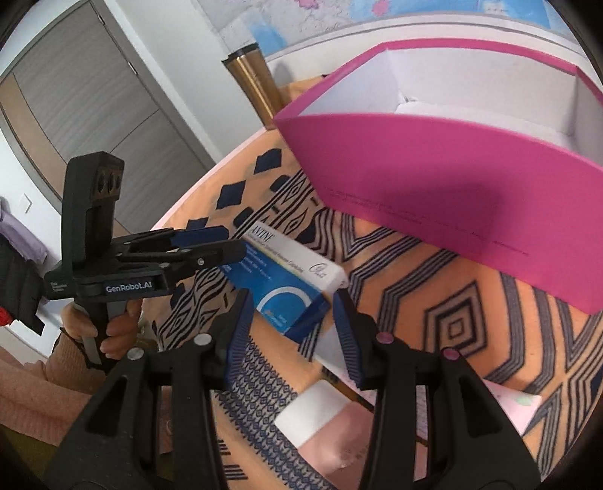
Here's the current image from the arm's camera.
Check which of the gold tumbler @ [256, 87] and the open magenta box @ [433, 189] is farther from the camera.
the gold tumbler
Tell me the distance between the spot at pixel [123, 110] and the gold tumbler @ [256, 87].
1079mm
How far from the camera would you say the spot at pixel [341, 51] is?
334mm
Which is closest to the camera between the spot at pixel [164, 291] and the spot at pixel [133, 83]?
the spot at pixel [164, 291]
